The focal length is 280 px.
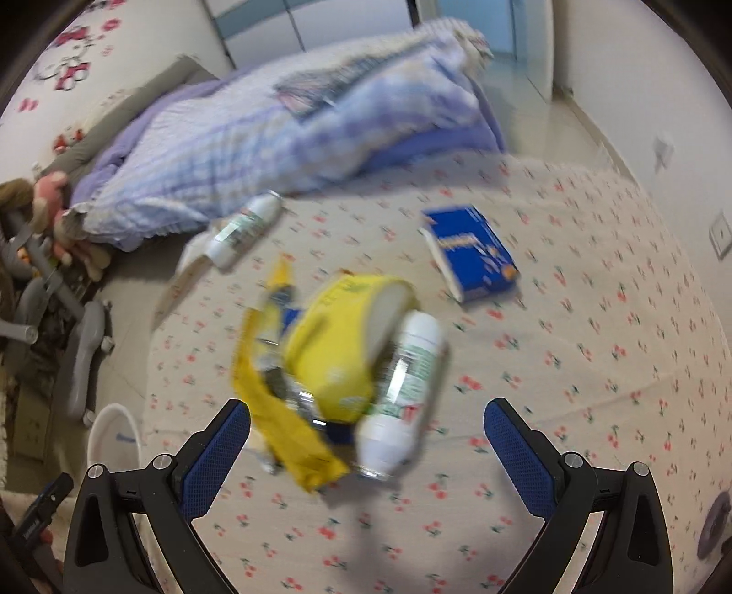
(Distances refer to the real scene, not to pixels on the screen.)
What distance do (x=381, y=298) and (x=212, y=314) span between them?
0.710ft

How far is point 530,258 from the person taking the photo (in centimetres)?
23.5

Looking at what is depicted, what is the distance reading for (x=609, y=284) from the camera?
20.3cm

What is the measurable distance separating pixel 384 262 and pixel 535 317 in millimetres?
147

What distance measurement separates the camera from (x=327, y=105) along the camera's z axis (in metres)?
0.250

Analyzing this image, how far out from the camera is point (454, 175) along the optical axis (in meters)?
0.295

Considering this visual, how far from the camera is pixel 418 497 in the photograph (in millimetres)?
165

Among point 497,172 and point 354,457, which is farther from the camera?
point 497,172

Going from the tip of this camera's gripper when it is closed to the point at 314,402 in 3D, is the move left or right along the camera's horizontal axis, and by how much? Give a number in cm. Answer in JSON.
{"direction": "left", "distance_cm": 3.3}

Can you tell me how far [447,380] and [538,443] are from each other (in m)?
0.130

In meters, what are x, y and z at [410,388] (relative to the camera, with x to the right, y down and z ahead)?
(0.026, 0.042, 0.171)

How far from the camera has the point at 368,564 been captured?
0.146 meters

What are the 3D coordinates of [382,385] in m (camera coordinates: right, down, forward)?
(0.009, 0.040, 0.173)

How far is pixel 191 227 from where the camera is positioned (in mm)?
559

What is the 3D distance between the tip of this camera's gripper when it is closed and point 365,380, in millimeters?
26

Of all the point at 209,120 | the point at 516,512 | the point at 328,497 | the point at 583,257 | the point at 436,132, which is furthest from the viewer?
the point at 209,120

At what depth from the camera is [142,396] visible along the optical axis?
0.651 meters

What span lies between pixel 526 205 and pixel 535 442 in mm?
285

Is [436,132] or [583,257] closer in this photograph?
[583,257]

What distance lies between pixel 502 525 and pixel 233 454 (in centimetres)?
17.8

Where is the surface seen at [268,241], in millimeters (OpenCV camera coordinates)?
(-120, -97, 317)

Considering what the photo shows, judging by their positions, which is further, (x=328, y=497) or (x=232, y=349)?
(x=232, y=349)

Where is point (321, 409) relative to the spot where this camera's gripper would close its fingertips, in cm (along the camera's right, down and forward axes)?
(-2.9, 1.6, 3.2)

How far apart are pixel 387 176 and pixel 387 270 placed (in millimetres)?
149

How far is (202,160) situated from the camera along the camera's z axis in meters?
0.397

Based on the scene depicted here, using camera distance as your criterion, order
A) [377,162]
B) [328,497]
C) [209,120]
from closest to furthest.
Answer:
[328,497] < [377,162] < [209,120]

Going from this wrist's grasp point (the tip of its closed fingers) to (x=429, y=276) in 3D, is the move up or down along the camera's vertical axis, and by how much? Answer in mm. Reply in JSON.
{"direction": "up", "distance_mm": 77}
